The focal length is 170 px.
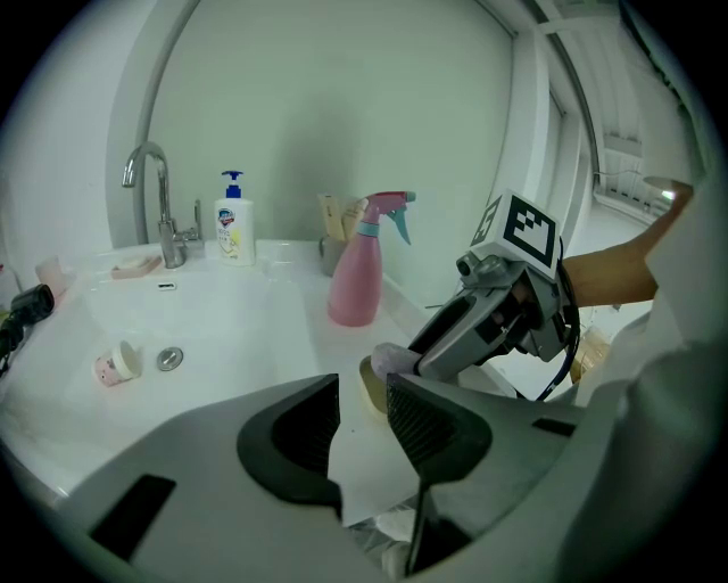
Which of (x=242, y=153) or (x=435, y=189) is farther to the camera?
(x=435, y=189)

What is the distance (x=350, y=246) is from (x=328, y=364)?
0.159m

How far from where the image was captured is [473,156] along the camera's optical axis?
25.13 inches

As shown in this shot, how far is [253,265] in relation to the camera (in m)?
0.362

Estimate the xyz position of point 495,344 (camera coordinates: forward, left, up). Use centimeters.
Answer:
(11.3, -10.4, -4.2)

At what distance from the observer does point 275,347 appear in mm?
201

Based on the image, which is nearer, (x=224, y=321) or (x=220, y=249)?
(x=224, y=321)

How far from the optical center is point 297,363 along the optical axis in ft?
0.619

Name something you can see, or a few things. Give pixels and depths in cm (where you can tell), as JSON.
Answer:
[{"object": "faucet", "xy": [170, 241]}, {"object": "yellowish soap dish", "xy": [370, 389], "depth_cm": 15.9}]

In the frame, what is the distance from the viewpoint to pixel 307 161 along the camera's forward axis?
45.9cm

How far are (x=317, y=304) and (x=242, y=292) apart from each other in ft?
0.488

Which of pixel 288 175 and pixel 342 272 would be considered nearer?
pixel 342 272

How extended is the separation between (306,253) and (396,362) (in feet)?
1.299

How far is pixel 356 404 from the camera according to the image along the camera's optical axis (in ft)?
0.514

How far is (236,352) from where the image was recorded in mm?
180

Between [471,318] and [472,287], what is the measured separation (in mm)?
63

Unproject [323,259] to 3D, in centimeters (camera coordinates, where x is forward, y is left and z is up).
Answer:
(42.0, 9.9, 8.0)

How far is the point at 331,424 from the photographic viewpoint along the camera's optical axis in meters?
0.085
